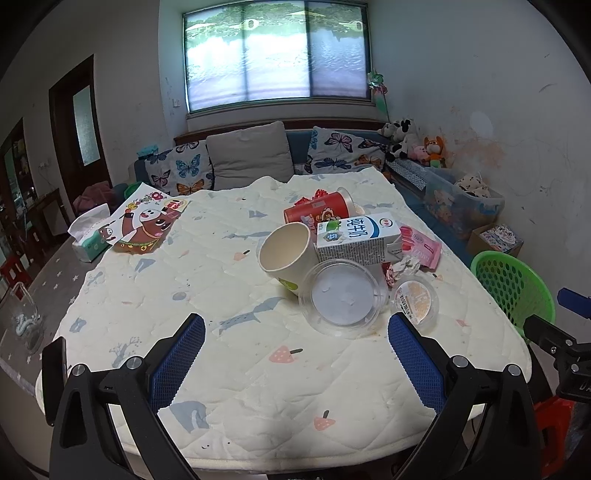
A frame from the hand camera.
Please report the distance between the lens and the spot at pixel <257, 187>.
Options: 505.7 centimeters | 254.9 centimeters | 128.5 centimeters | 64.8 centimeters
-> 64.8 centimeters
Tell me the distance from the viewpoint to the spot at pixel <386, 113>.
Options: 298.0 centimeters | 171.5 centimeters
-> 171.5 centimeters
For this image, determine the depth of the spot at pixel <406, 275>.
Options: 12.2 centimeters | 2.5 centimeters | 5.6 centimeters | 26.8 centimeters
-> 26.8 centimeters
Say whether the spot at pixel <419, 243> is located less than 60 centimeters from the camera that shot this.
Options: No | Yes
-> Yes
